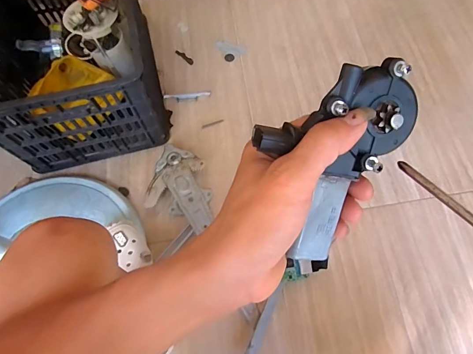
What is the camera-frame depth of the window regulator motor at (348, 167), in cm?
24.2
